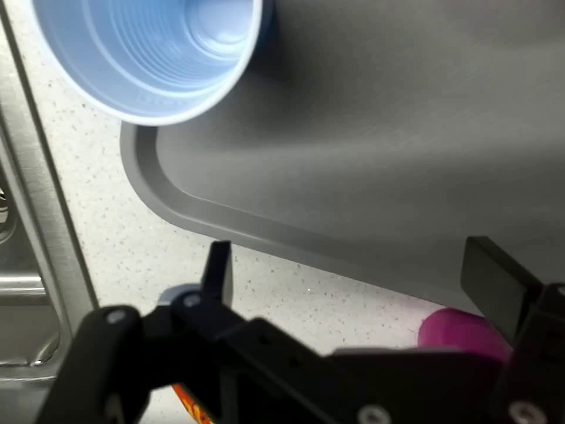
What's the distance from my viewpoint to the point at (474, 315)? about 31.6cm
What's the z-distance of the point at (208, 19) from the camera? about 26.5cm
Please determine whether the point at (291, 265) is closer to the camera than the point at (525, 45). no
